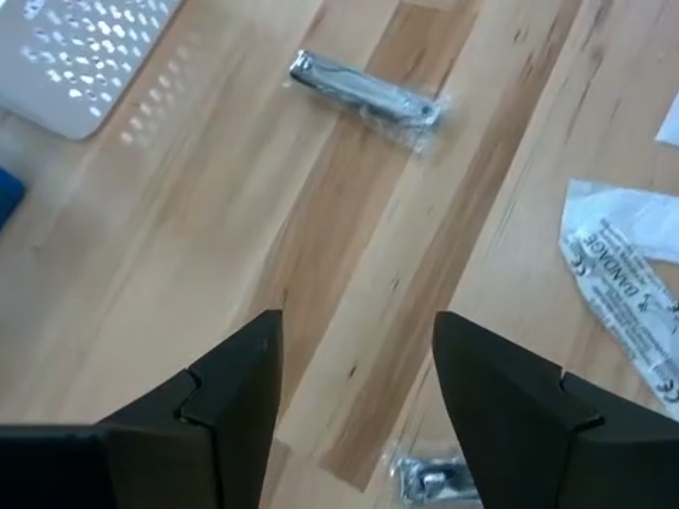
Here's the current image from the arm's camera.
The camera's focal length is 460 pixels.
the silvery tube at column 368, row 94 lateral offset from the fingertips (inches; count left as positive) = -0.6
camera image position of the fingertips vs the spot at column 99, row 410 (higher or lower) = higher
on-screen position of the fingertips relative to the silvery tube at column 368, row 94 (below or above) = below
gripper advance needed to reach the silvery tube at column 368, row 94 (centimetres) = 14.2
